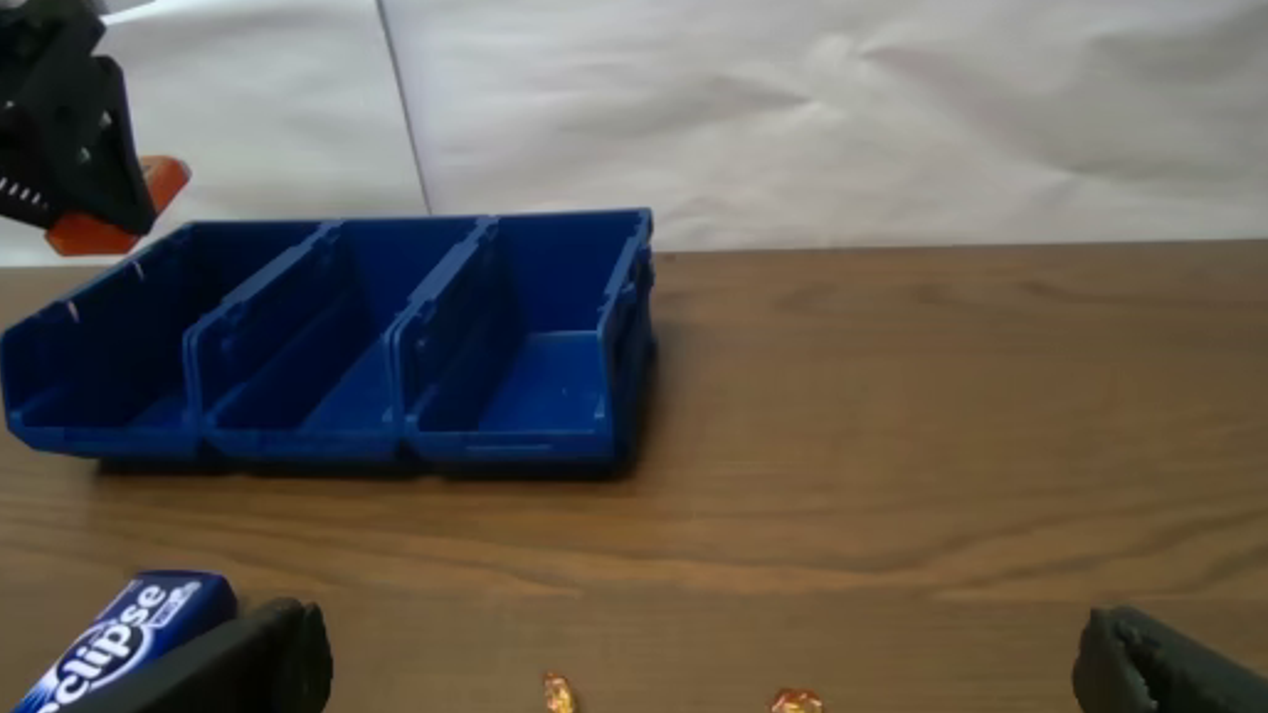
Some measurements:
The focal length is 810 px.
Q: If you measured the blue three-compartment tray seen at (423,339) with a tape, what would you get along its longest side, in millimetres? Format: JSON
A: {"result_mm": 311}
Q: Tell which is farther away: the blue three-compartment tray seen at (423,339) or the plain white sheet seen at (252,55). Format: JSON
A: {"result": "plain white sheet"}
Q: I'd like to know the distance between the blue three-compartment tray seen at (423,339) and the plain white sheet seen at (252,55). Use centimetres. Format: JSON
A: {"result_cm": 33}
